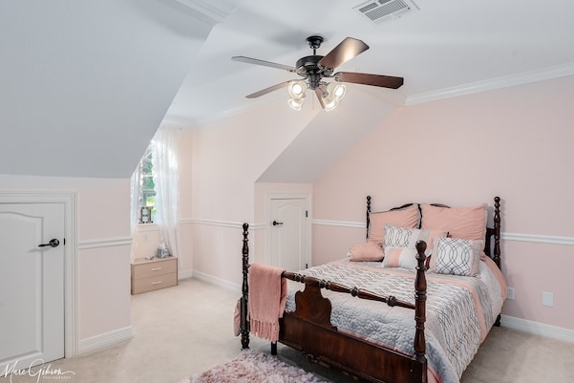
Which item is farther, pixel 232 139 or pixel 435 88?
pixel 232 139

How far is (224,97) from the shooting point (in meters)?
3.85

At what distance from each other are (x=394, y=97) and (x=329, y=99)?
154 centimetres

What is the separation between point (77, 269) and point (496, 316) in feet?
11.7

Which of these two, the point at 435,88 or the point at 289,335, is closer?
the point at 289,335

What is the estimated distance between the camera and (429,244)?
10.8 feet

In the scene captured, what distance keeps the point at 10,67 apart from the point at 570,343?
4640 mm

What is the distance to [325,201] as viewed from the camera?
4.81 meters

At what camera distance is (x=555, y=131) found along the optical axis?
3097 mm

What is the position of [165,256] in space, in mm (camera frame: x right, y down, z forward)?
(-1710, 915, 4750)

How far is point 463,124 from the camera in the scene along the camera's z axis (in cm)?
361

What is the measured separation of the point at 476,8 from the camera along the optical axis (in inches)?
79.7

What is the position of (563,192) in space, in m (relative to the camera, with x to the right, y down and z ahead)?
(2.48, 0.01, 3.04)

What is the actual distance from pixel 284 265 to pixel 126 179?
7.66ft

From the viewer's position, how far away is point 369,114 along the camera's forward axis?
156 inches

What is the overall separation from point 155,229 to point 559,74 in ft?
16.1

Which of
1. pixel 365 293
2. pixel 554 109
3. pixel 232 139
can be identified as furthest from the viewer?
pixel 232 139

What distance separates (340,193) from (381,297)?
2726 millimetres

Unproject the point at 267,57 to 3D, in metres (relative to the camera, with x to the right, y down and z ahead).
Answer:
(-0.15, -1.08, 2.72)

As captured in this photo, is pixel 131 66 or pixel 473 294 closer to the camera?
pixel 131 66

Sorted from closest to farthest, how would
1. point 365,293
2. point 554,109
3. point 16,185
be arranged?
point 365,293, point 16,185, point 554,109

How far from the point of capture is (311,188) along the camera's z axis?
493cm

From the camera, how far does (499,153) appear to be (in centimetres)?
339
